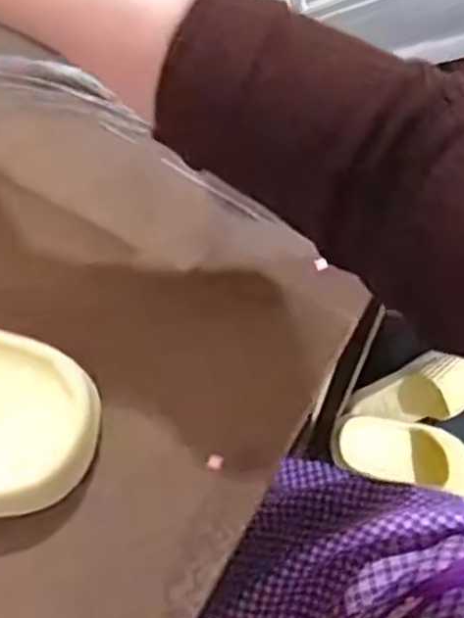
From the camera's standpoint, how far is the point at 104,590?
1.184 feet

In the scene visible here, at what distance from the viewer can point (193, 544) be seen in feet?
1.210

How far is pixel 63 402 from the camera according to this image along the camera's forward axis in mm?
368

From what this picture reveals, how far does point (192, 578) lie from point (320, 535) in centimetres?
19.2

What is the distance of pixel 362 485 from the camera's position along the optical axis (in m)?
0.540

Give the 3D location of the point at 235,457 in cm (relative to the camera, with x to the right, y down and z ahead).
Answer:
(0.3, 7.2, 38.6)

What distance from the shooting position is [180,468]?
1.246 feet

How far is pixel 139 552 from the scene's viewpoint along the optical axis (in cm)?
36.6

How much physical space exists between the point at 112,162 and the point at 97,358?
12.6cm

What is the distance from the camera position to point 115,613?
35.8 centimetres

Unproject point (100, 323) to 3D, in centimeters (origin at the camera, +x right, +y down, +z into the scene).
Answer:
(-6.7, 0.6, 39.7)

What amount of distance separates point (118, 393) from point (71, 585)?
87 millimetres

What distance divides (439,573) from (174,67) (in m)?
0.343

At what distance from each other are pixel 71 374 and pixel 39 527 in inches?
2.72

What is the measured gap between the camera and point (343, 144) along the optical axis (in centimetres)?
28.1

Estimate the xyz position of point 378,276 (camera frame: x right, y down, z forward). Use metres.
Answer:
(0.061, -0.014, 0.312)

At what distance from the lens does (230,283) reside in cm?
40.9
